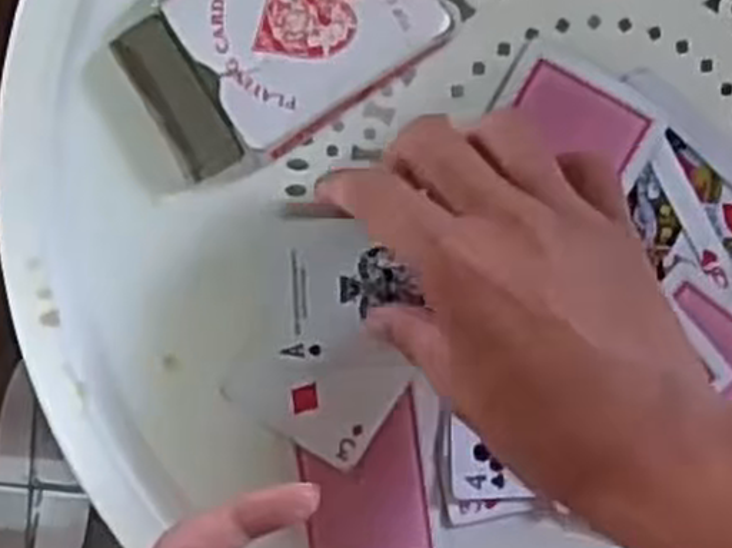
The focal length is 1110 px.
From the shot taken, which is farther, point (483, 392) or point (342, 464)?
point (342, 464)

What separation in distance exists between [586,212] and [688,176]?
0.300 feet

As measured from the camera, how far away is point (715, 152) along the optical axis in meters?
0.442

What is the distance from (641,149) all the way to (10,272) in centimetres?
24.5

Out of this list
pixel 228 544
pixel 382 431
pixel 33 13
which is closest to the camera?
pixel 228 544

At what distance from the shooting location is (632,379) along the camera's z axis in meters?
0.333

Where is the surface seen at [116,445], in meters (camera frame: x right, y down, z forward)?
(-0.098, 0.067, 0.431)

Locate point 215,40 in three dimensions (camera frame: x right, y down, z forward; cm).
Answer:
(-5.5, -8.5, 40.5)

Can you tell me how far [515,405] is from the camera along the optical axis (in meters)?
0.344

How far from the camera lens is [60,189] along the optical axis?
1.368 ft

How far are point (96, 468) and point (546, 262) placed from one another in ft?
0.646

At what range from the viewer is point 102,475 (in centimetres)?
42.8

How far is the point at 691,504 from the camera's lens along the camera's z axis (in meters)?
0.315

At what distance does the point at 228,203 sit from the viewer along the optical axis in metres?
0.435

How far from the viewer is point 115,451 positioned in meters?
0.431

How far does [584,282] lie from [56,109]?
204 mm

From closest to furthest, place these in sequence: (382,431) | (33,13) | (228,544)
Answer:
(228,544) → (33,13) → (382,431)

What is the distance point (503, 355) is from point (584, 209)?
0.060m

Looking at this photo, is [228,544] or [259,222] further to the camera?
[259,222]

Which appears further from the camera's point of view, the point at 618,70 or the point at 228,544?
the point at 618,70

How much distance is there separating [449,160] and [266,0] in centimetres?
9.7

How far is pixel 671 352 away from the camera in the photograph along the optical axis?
0.356 meters

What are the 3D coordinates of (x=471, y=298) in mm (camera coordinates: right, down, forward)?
(32, 8, 345)
